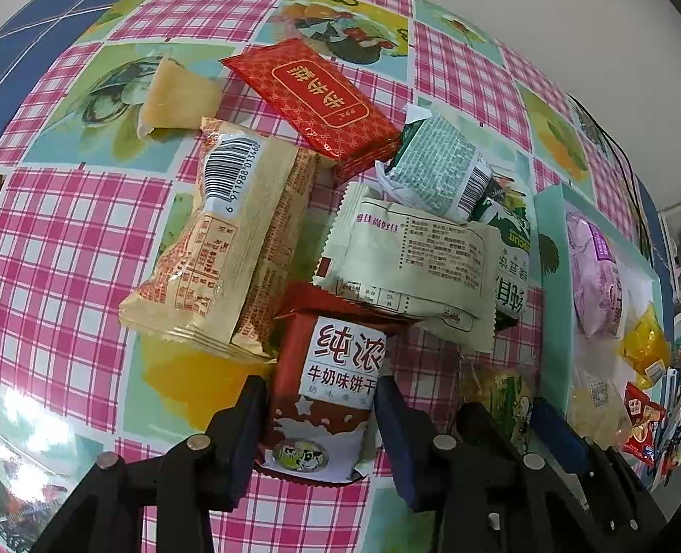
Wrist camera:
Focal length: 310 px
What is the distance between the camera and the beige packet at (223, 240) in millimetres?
approx. 101 millimeters

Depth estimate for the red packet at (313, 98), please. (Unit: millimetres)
approx. 157 millimeters

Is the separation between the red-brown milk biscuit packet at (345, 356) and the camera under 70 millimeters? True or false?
false

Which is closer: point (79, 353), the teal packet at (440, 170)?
point (79, 353)

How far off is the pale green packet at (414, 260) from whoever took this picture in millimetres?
approx. 134 millimeters

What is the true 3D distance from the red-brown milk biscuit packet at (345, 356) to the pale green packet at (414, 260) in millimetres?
approx. 53 millimeters

